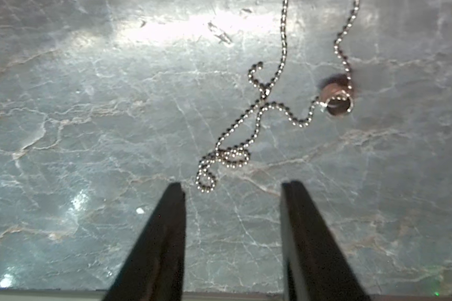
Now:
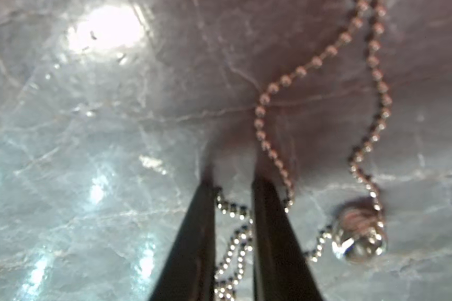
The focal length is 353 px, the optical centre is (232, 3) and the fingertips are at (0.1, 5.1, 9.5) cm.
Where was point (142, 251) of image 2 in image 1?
[194, 107]
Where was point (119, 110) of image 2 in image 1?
out of view
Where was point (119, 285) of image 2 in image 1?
[171, 139]
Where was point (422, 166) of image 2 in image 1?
[377, 53]
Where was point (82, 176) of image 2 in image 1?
[173, 38]
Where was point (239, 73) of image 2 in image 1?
out of view
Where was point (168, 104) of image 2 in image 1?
out of view
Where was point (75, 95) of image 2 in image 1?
out of view
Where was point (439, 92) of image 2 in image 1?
out of view
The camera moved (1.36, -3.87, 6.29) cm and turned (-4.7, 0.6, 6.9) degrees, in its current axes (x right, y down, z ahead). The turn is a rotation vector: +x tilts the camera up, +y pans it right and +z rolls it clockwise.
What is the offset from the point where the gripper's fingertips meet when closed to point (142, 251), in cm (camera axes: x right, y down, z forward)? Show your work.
In image 1: (194, 107)
Lens distortion: small
Corrected for the turn = (194, 107) rotated by (4.7, -0.6, -6.9) degrees = (202, 80)
Disparity in y = 80 − 251 = -171 px
Pixels from centre = 80 − 3 = 77 px
Depth = (focal length × move down − pixels from centre × move ahead) ÷ disparity = (353 × (-3.87) − 77 × 6.29) ÷ (-171) = (-1366.11 − 484.33) ÷ (-171) = -1850.44 ÷ (-171) = 10.8 cm
Right of the camera ≈ -2.8 cm
Down from the camera ≈ 7.1 cm
Offset = (right, down, depth) − fingertips = (-2.8, 7.1, 10.8) − (0.1, 5.1, 9.5) = (-2.9, 2.0, 1.3) cm
If I closed now, would that point be between the fingertips? no
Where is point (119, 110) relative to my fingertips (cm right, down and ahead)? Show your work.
In image 1: out of view, so can't triangulate
Depth ≈ 8.2 cm
Right of the camera ≈ -2.6 cm
Down from the camera ≈ 2.3 cm
Offset = (right, down, depth) − fingertips = (-2.6, 2.3, 8.2) − (0.1, 5.1, 9.5) = (-2.7, -2.8, -1.3) cm
If I closed now, would that point be between the fingertips? no
